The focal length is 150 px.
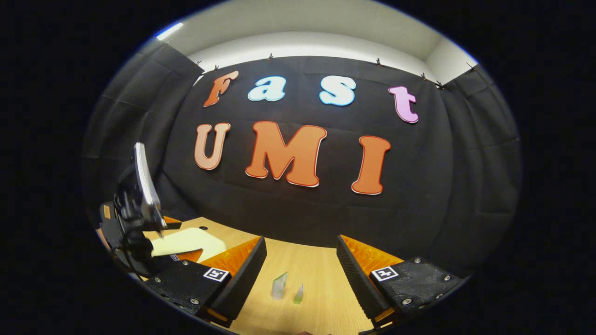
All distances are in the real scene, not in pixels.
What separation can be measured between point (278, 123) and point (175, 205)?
1004 millimetres

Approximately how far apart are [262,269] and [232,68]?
4.755 feet

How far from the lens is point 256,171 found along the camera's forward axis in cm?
67.7

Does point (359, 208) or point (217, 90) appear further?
point (217, 90)

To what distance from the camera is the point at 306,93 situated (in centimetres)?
66.9

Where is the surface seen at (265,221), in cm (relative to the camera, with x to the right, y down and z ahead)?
(-17.5, 28.5, 70.8)

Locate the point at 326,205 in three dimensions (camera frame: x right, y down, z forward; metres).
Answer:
(0.120, 0.175, 0.653)

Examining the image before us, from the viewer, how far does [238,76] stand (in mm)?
771

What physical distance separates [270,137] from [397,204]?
2.364 feet

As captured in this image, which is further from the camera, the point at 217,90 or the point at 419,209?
the point at 217,90

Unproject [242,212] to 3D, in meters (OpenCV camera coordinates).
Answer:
(-0.302, 0.243, 0.722)

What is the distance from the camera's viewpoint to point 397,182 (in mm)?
605

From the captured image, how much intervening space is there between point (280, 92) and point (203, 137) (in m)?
0.543

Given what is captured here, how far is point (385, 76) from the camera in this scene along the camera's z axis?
60.5 cm

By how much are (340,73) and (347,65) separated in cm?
10.9

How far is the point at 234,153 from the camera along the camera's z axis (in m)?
0.703

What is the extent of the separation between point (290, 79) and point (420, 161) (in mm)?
871

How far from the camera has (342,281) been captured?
0.411m

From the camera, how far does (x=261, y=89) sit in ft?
2.337

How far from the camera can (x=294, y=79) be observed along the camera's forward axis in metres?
0.691

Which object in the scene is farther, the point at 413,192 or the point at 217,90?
the point at 217,90
